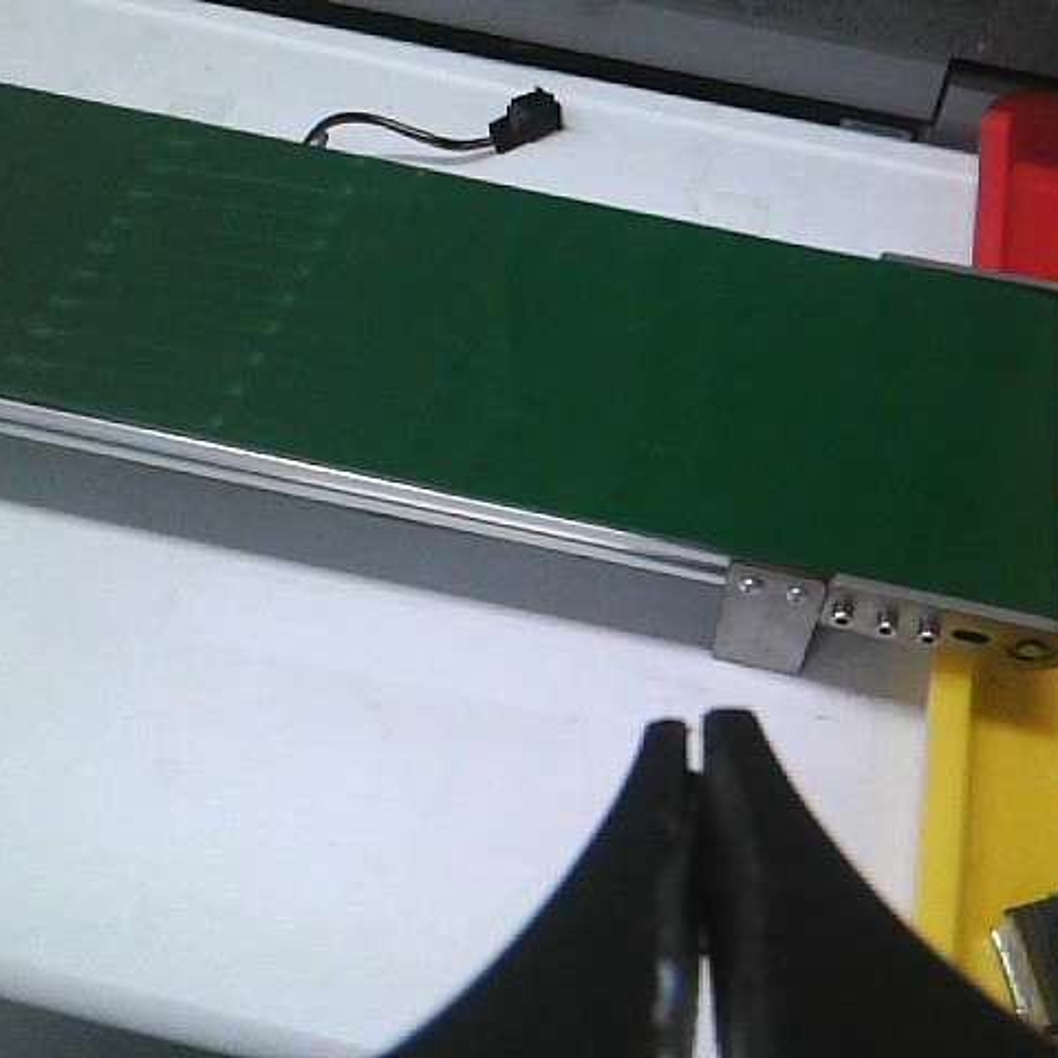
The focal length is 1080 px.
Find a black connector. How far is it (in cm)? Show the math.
Pixel: (534, 115)
Edge pixels: (490, 137), (557, 104)
Apparent size = sqrt((557 - 490)**2 + (137 - 104)**2) = 75 px
True size ~ 4.0 cm
Depth = focal length * true size / apparent size = 1080 * 4.0 / 75 = 57.6 cm
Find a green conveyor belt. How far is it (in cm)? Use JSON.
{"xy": [735, 395], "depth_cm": 38.9}
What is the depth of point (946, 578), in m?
0.35
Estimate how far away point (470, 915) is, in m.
0.35
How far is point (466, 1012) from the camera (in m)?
0.07
